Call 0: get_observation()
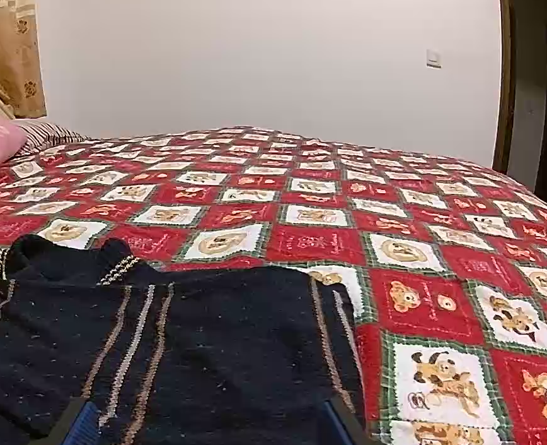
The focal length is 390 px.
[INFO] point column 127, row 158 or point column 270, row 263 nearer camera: point column 270, row 263
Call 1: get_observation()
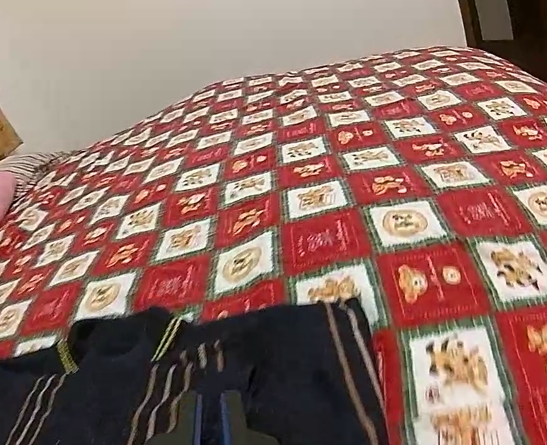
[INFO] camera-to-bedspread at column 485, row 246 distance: 0.35 m
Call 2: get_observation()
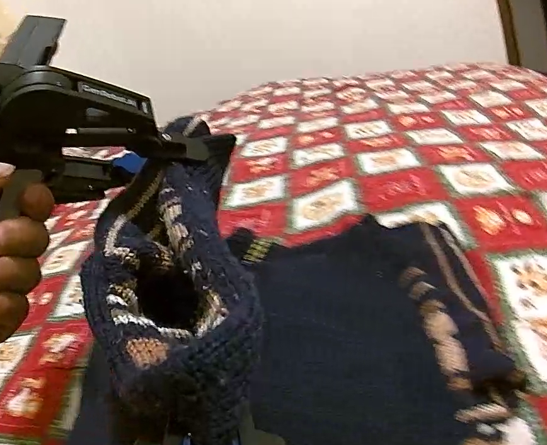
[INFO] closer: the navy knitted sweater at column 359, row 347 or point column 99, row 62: the navy knitted sweater at column 359, row 347
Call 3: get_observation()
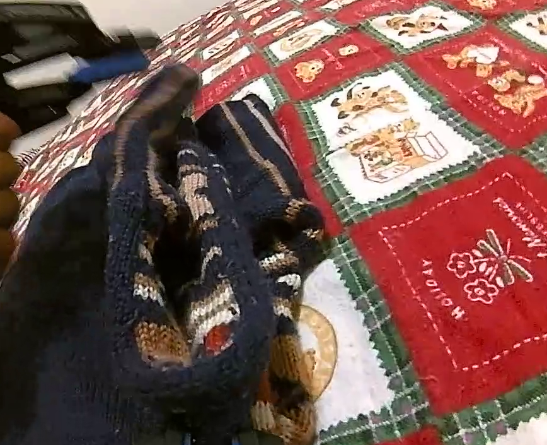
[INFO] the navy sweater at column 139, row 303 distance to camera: 0.10 m
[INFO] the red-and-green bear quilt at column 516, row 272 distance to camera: 0.12 m
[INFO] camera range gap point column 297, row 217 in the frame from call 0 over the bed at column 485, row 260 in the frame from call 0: 0.08 m
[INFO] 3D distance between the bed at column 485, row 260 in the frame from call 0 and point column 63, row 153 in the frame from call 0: 1.05 m
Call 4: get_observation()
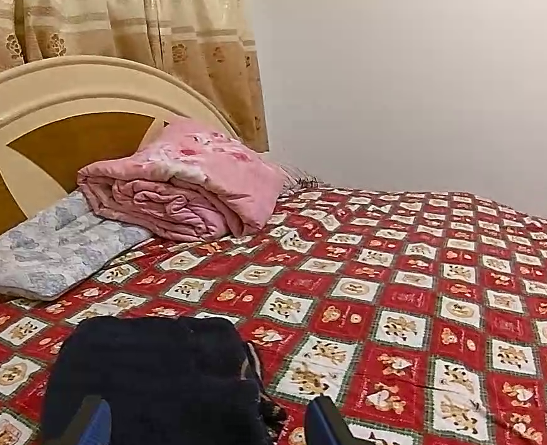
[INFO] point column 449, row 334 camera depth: 0.53 m
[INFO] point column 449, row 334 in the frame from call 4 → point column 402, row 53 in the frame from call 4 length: 1.86 m
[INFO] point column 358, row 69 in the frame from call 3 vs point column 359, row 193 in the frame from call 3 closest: point column 359, row 193 in the frame from call 3
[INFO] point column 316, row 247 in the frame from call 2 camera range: 0.35 m
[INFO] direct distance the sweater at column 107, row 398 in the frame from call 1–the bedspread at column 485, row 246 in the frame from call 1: 0.40 m
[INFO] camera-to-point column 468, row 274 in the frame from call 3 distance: 0.13 m
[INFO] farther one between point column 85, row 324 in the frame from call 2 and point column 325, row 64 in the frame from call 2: point column 325, row 64 in the frame from call 2
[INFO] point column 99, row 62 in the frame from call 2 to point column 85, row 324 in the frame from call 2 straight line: 1.81 m
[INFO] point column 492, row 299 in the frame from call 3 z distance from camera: 0.12 m
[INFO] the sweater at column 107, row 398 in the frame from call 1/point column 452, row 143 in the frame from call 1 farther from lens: point column 452, row 143 in the frame from call 1
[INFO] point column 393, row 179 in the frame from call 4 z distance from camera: 2.11 m
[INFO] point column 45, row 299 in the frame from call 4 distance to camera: 0.62 m
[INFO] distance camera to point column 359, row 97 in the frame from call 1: 0.84 m
